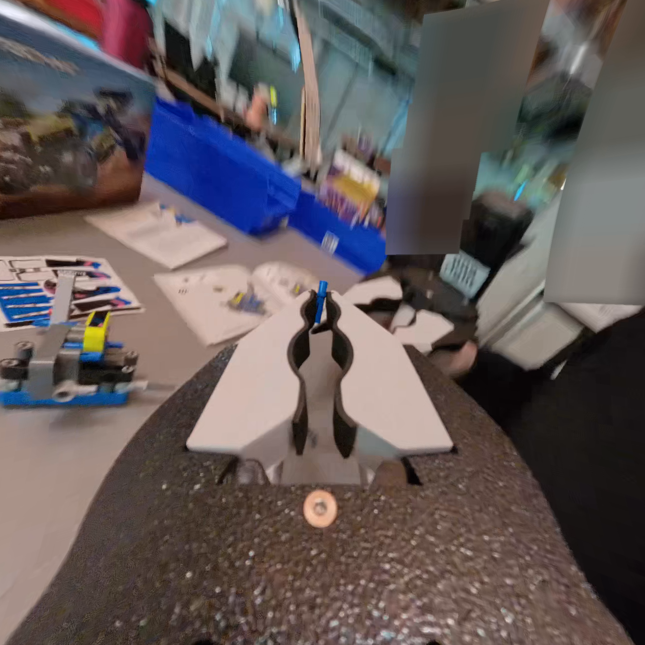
the grey table near column 87, row 488 vs the open instruction booklet near column 226, row 300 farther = The open instruction booklet.
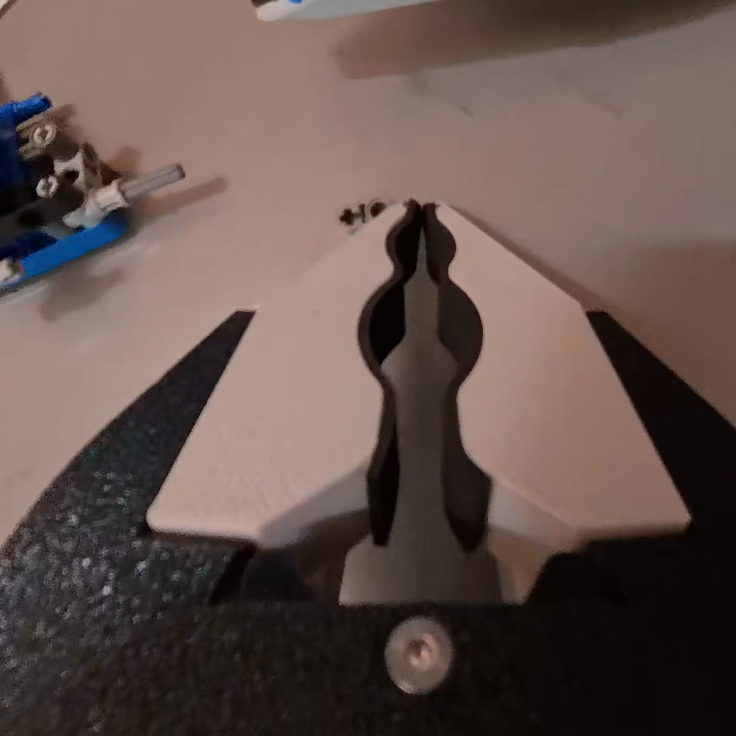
the spot at column 566, row 355 vs the spot at column 459, row 351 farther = The spot at column 459, row 351.
